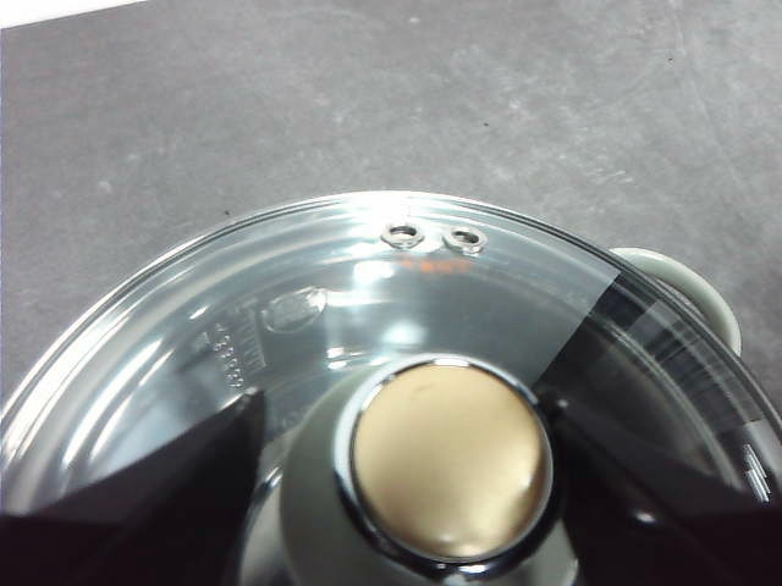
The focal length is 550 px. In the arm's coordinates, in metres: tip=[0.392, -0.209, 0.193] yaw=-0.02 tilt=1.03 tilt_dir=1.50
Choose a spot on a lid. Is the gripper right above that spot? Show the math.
Lid: pixel (306, 329)
Spot straight below the gripper: (399, 405)
Error right in the picture ≈ -0.032 m
Error up in the picture ≈ 0.059 m
Picture right, in the arm's axes = (cos(yaw), sin(yaw)) = (cos(-0.02), sin(-0.02)) = (1.000, -0.020)
Picture up, in the arm's axes = (-sin(yaw), cos(yaw)) = (0.020, 1.000)
Move = error right × picture right + error up × picture up = -0.032 × (1.000, -0.020) + 0.059 × (0.020, 1.000) = (-0.031, 0.060) m
Target = tip + move = (0.392, -0.209) + (-0.031, 0.060) = (0.361, -0.149) m
Length of the move = √((-0.031)² + 0.060²) = 0.068 m
Lined up (within 0.02 m)? 0.068 ≥ 0.02, so no
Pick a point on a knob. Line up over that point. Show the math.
Knob: pixel (450, 463)
Spot straight below the gripper: (399, 405)
Error right in the picture ≈ 0.008 m
Error up in the picture ≈ -0.021 m
Picture right, in the arm's axes = (cos(yaw), sin(yaw)) = (cos(-0.02), sin(-0.02)) = (1.000, -0.020)
Picture up, in the arm's axes = (-sin(yaw), cos(yaw)) = (0.020, 1.000)
Move = error right × picture right + error up × picture up = 0.008 × (1.000, -0.020) + (-0.021) × (0.020, 1.000) = (0.008, -0.021) m
Target = tip + move = (0.392, -0.209) + (0.008, -0.021) = (0.400, -0.230) m
Length of the move = √(0.008² + (-0.021)²) = 0.022 m
Lined up already (within 0.02 m)? 0.022 ≥ 0.02, so no
